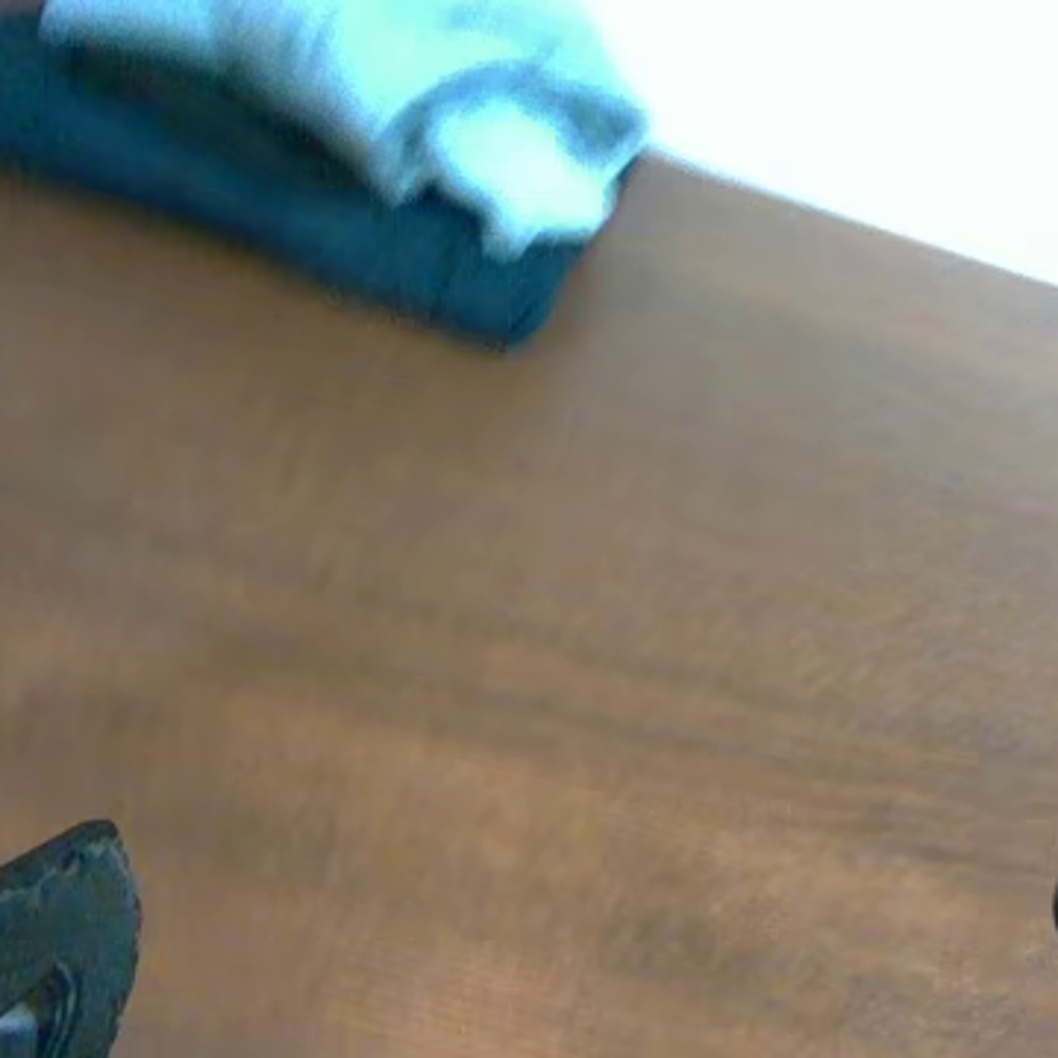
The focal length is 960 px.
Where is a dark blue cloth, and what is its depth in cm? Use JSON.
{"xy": [104, 121], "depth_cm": 34.1}
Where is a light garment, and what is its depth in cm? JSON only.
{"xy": [462, 92], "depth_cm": 32.7}
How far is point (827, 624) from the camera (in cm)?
30.3
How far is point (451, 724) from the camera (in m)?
0.24
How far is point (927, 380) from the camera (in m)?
0.44
